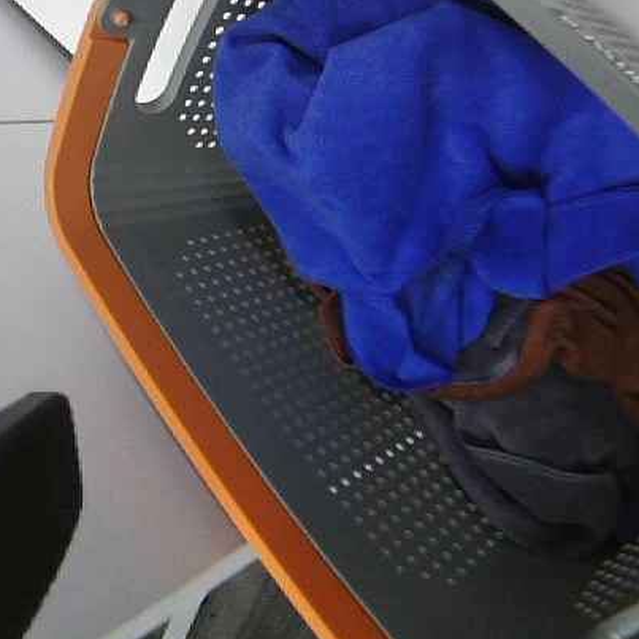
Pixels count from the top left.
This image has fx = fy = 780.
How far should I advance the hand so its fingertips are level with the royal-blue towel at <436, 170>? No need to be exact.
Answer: Close to 30 centimetres.
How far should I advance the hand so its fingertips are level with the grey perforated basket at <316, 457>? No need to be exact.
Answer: Close to 26 centimetres.
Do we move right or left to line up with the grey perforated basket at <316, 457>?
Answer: The grey perforated basket at <316, 457>? left.
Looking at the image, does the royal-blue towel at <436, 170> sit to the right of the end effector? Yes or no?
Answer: Yes
